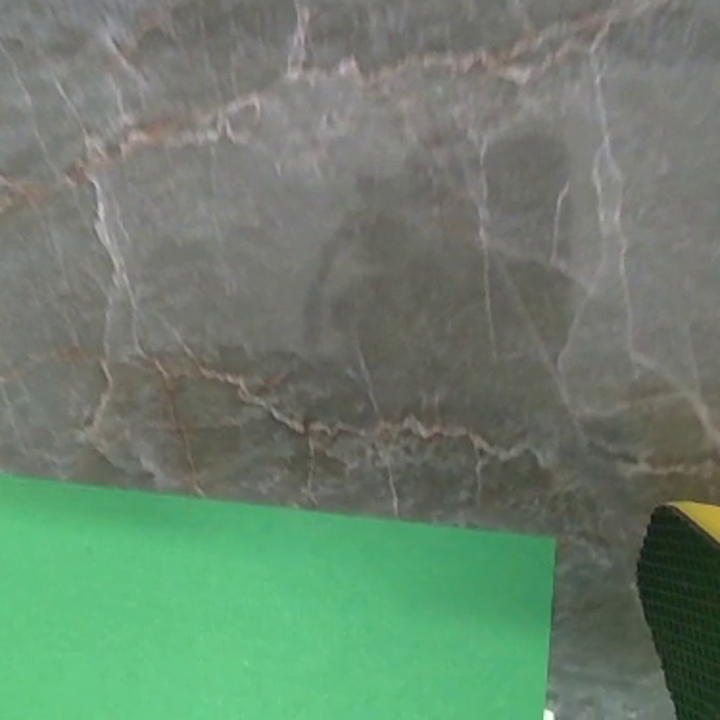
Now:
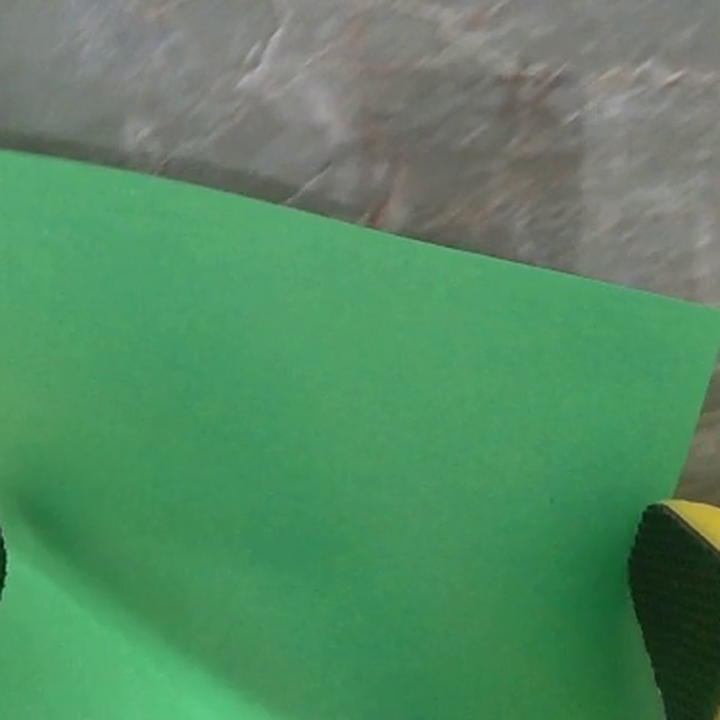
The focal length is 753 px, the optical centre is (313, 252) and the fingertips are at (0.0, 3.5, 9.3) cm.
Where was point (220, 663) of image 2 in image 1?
out of view
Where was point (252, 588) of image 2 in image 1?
out of view
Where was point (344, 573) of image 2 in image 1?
out of view
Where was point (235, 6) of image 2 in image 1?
[68, 375]
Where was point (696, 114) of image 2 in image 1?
[455, 461]
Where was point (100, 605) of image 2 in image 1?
out of view
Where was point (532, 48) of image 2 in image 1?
[313, 410]
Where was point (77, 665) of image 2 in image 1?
out of view
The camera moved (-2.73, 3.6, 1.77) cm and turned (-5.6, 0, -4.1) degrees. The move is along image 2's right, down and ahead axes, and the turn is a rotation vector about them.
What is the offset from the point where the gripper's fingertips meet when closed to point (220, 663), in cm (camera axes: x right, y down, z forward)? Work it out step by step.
Same point in image 1: out of view, so can't triangulate
Depth by eye ≈ 10.6 cm
Right of the camera = (x - centre x) * depth / focal length = (220 - 313) * 10.6 / 753 = -1.3 cm
Down from the camera = (y - centre y) * depth / focal length = (663 - 252) * 10.6 / 753 = 5.8 cm
Offset = (right, down, depth) - fingertips = (-1.3, 5.8, 10.6) - (0.0, 3.5, 9.3) = (-1.3, 2.3, 1.3) cm
Between the fingers? no
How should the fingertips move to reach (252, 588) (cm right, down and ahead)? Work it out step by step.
Same point in image 1: out of view, so can't triangulate
Depth by eye ≈ 10.4 cm
Right of the camera = (x - centre x) * depth / focal length = (252 - 313) * 10.4 / 753 = -0.8 cm
Down from the camera = (y - centre y) * depth / focal length = (588 - 252) * 10.4 / 753 = 4.6 cm
Offset = (right, down, depth) - fingertips = (-0.8, 4.6, 10.4) - (0.0, 3.5, 9.3) = (-0.8, 1.1, 1.1) cm
Between the fingers? maybe
